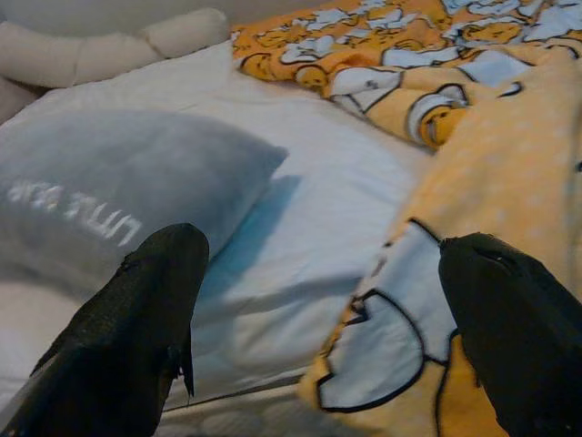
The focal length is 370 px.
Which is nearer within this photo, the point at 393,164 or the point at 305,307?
the point at 305,307

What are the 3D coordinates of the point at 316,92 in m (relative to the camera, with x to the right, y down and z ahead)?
(0.046, -0.244, 0.720)

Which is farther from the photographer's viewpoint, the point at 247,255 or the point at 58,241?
the point at 247,255

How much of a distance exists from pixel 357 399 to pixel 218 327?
14.5 centimetres

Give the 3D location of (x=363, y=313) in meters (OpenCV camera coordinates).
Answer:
(0.063, 0.085, 0.332)

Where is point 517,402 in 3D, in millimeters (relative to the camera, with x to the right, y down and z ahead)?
(42, 34, 69)

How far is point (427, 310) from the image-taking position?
32.6 cm

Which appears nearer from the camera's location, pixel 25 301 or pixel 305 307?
pixel 305 307

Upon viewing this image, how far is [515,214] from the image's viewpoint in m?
0.31

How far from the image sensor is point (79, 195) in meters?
0.31

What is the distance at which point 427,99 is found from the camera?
1.534 ft

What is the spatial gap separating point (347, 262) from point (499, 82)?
33.5 centimetres

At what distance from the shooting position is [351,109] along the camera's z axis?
59.6cm

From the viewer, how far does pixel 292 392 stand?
14.87 inches

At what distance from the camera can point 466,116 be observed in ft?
1.29

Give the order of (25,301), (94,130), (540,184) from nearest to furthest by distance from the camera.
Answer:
(540,184) < (94,130) < (25,301)

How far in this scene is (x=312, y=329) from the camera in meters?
0.36

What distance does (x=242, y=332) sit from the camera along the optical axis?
14.20 inches

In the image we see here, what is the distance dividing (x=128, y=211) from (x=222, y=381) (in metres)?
0.20

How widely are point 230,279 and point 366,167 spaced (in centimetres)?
23.2

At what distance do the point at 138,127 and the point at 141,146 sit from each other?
0.105 feet

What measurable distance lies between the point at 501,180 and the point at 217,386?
1.091 feet

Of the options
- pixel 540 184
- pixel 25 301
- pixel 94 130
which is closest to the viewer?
pixel 540 184
